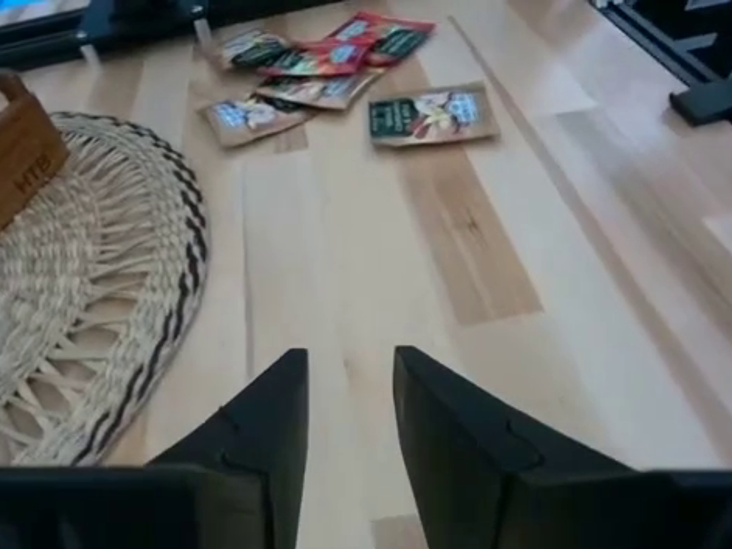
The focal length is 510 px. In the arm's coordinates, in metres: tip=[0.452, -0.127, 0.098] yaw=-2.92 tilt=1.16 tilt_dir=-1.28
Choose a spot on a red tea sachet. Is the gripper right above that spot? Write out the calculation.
Red tea sachet: at (327, 56)
Going straight down, the gripper lands at: (377, 532)
Offset right in the image: about -0.004 m
Offset up in the image: about 0.328 m
Image right, in the arm's axes = (cos(yaw), sin(yaw)) = (cos(-2.92), sin(-2.92)) = (-0.976, -0.220)
Image up, in the arm's axes = (-sin(yaw), cos(yaw)) = (0.220, -0.976)
Move = offset right * image right + offset up * image up = -0.004 * (-0.976, -0.220) + 0.328 * (0.220, -0.976) = (0.076, -0.319) m
Target = tip + move = (0.452, -0.127) + (0.076, -0.319) = (0.528, -0.446) m
Length of the move = sqrt(0.076^2 + (-0.319)^2) = 0.328 m
Lined up (within 0.02 m)? 0.328 >= 0.02, so no
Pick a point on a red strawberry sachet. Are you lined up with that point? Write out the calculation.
Red strawberry sachet: at (395, 36)
Going straight down, the gripper lands at: (377, 532)
Offset right in the image: about 0.051 m
Offset up in the image: about 0.357 m
Image right, in the arm's axes = (cos(yaw), sin(yaw)) = (cos(-2.92), sin(-2.92)) = (-0.976, -0.220)
Image up, in the arm's axes = (-sin(yaw), cos(yaw)) = (0.220, -0.976)
Move = offset right * image right + offset up * image up = 0.051 * (-0.976, -0.220) + 0.357 * (0.220, -0.976) = (0.029, -0.360) m
Target = tip + move = (0.452, -0.127) + (0.029, -0.360) = (0.481, -0.487) m
Length of the move = sqrt(0.029^2 + (-0.360)^2) = 0.361 m
Lined up (within 0.02 m)? 0.361 >= 0.02, so no
